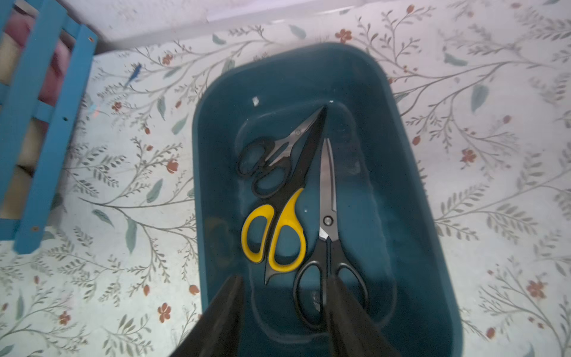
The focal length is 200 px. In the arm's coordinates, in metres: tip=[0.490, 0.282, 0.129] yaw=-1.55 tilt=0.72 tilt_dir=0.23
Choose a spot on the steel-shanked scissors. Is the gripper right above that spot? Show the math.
Steel-shanked scissors: at (318, 261)
Going straight down, the gripper lands at: (302, 258)
Gap right in the picture: about 0.015 m
Gap up in the picture: about -0.002 m
Picture right, in the arm's axes = (cos(yaw), sin(yaw)) = (cos(-1.55), sin(-1.55)) = (0.021, -1.000)
Picture up, in the arm's axes = (-sin(yaw), cos(yaw)) = (1.000, 0.021)
Move = gap right * picture right + gap up * picture up = 0.015 * (0.021, -1.000) + (-0.002) * (1.000, 0.021) = (-0.002, -0.015) m
Goal = tip + move = (0.490, 0.282) + (-0.002, -0.015) = (0.488, 0.267) m
Distance to move = sqrt((-0.002)^2 + (-0.015)^2) = 0.015 m
Lined up (within 0.02 m)? 0.015 < 0.02, so yes
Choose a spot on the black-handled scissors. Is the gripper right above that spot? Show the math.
Black-handled scissors: at (262, 167)
Going straight down, the gripper lands at: (302, 258)
Gap right in the picture: about -0.044 m
Gap up in the picture: about 0.089 m
Picture right, in the arm's axes = (cos(yaw), sin(yaw)) = (cos(-1.55), sin(-1.55)) = (0.021, -1.000)
Picture up, in the arm's axes = (-sin(yaw), cos(yaw)) = (1.000, 0.021)
Move = gap right * picture right + gap up * picture up = -0.044 * (0.021, -1.000) + 0.089 * (1.000, 0.021) = (0.088, 0.046) m
Goal = tip + move = (0.490, 0.282) + (0.088, 0.046) = (0.578, 0.328) m
Distance to move = sqrt(0.088^2 + 0.046^2) = 0.099 m
Lined up (within 0.02 m)? 0.099 >= 0.02, so no
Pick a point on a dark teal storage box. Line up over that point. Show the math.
Dark teal storage box: at (330, 75)
Going straight down, the gripper lands at: (302, 258)
Gap right in the picture: about 0.032 m
Gap up in the picture: about 0.166 m
Picture right, in the arm's axes = (cos(yaw), sin(yaw)) = (cos(-1.55), sin(-1.55)) = (0.021, -1.000)
Picture up, in the arm's axes = (-sin(yaw), cos(yaw)) = (1.000, 0.021)
Move = gap right * picture right + gap up * picture up = 0.032 * (0.021, -1.000) + 0.166 * (1.000, 0.021) = (0.167, -0.029) m
Goal = tip + move = (0.490, 0.282) + (0.167, -0.029) = (0.657, 0.253) m
Distance to move = sqrt(0.167^2 + (-0.029)^2) = 0.169 m
Lined up before moving (within 0.02 m)? 0.169 >= 0.02, so no
